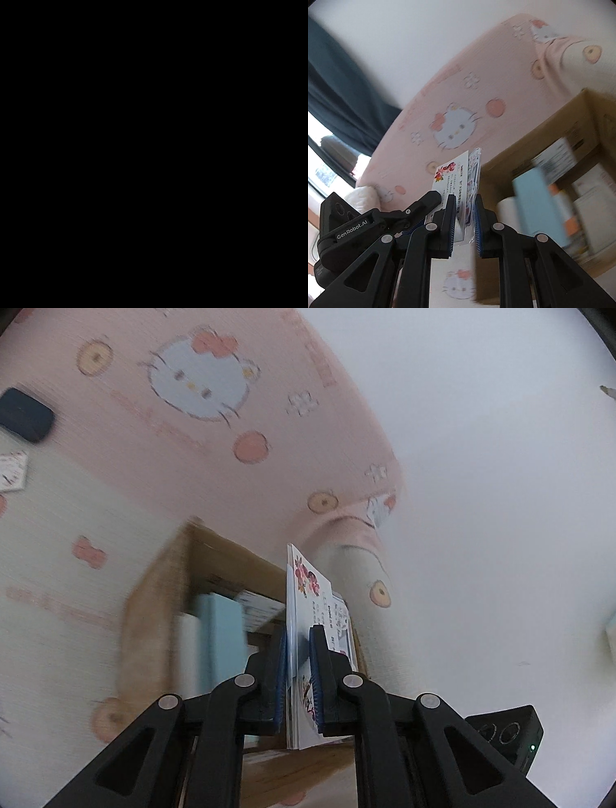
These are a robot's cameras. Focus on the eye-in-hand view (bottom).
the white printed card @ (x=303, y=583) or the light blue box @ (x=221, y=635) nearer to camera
white printed card
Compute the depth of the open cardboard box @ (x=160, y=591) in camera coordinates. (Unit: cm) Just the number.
17.7
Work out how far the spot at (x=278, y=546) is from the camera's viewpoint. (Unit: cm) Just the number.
58.7
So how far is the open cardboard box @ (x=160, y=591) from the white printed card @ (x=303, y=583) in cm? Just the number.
12.4
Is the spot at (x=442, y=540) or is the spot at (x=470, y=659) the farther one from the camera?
spot at (x=442, y=540)
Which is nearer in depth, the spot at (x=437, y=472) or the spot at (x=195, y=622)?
spot at (x=195, y=622)
